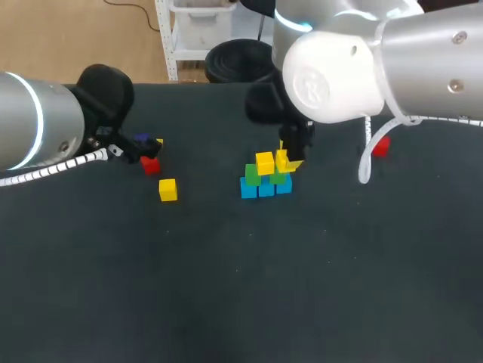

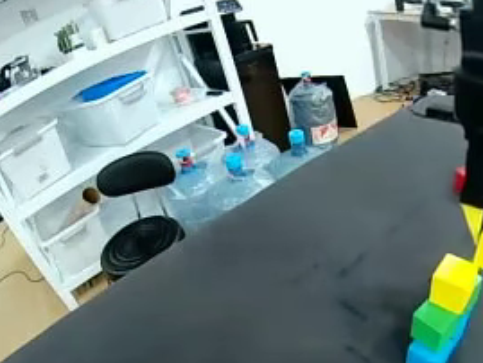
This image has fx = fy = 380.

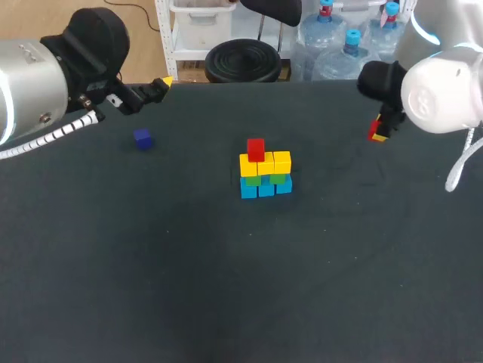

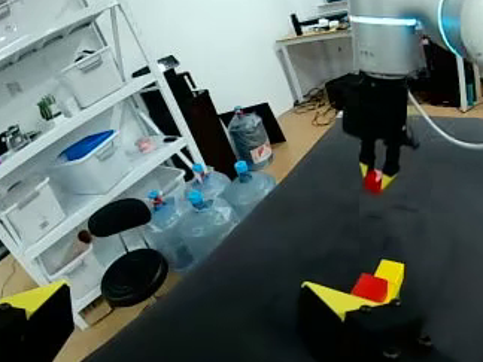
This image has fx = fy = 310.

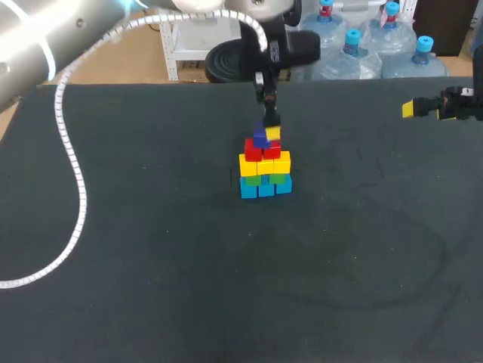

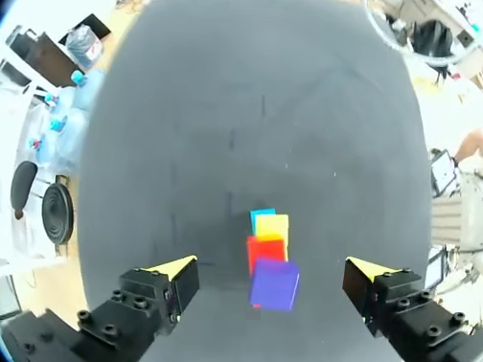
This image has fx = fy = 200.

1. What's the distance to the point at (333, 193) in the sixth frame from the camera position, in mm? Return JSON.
{"result_mm": 273}
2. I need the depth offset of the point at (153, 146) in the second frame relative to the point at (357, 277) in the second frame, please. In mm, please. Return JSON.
{"result_mm": 1451}
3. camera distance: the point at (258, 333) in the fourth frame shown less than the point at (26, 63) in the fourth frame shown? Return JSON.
{"result": true}
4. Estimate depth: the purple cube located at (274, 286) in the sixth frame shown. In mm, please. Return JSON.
{"result_mm": 120}
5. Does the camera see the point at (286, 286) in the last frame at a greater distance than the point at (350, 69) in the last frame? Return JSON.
{"result": false}
